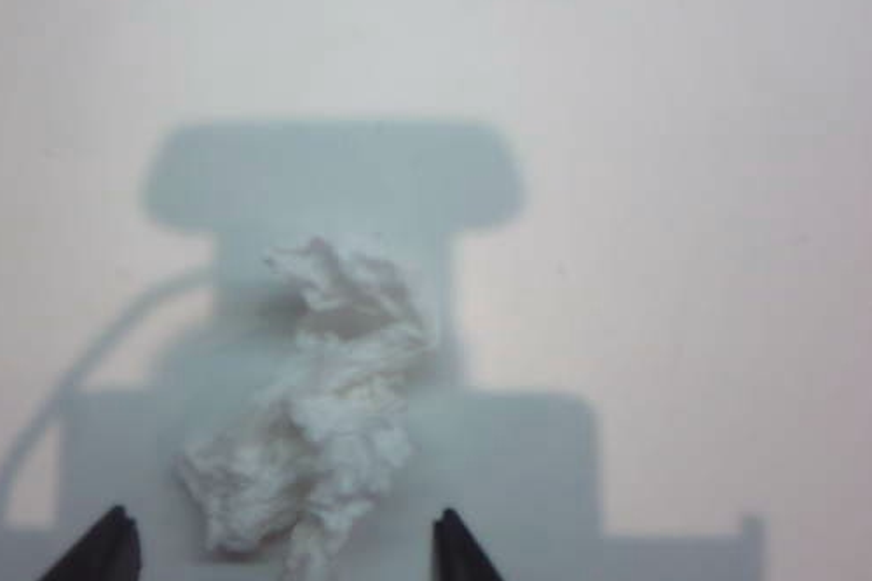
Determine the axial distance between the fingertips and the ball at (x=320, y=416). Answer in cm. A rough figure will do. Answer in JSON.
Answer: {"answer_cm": 6}
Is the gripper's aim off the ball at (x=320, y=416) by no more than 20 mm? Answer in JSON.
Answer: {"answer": false}
